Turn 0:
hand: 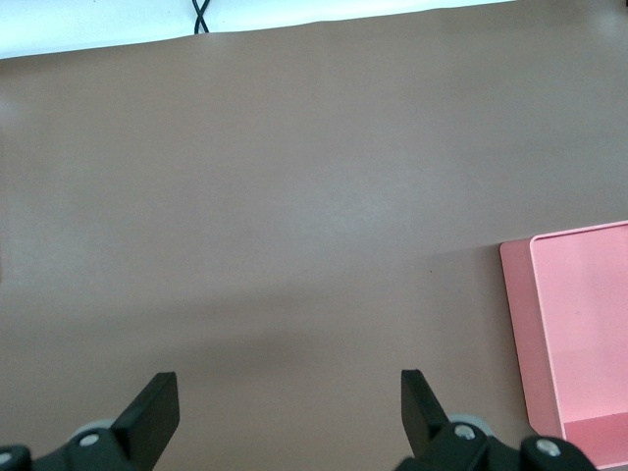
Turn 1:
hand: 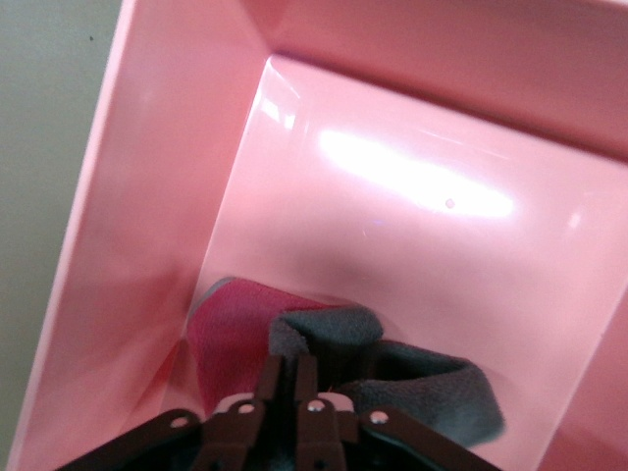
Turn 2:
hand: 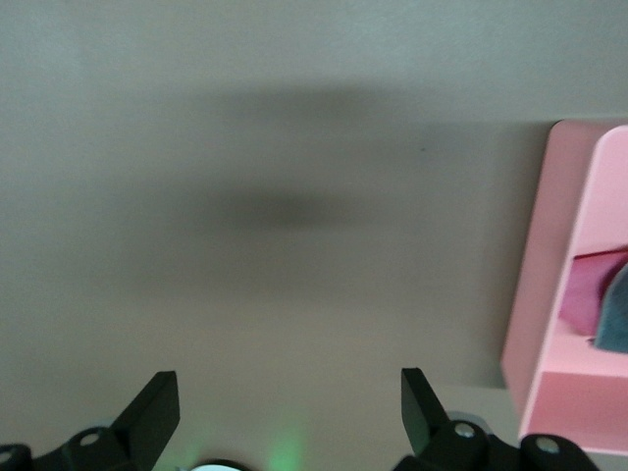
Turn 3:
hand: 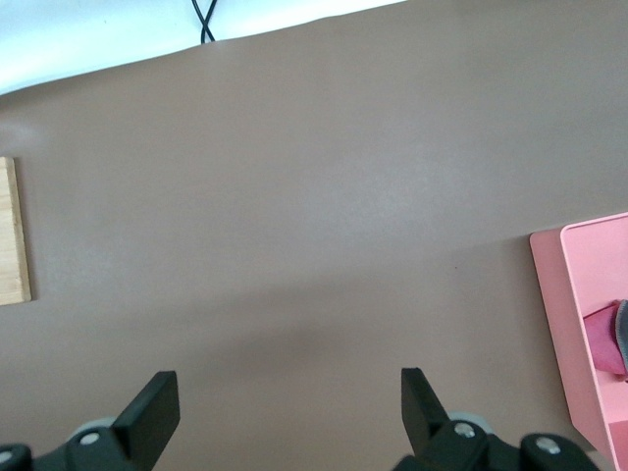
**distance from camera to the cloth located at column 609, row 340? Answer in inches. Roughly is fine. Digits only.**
21

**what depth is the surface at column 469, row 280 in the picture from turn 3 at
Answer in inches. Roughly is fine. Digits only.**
23

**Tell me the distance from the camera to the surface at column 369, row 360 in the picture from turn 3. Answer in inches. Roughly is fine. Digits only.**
23

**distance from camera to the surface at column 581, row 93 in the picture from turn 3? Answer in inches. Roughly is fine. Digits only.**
23

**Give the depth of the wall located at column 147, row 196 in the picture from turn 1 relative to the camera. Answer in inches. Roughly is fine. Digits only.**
7

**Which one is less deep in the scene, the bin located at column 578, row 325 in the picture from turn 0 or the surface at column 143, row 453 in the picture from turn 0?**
surface at column 143, row 453 in the picture from turn 0

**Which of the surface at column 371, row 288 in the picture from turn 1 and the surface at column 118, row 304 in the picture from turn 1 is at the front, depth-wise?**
surface at column 118, row 304 in the picture from turn 1

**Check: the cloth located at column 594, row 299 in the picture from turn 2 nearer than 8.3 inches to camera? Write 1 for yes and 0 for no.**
0

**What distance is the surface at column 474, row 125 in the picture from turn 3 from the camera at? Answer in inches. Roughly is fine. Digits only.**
23

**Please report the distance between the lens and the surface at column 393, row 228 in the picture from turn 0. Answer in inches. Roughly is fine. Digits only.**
24

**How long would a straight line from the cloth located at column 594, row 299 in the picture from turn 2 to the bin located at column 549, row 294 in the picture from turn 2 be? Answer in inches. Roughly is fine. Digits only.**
3

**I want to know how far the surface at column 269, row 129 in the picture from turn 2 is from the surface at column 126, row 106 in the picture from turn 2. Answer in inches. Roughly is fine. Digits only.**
6

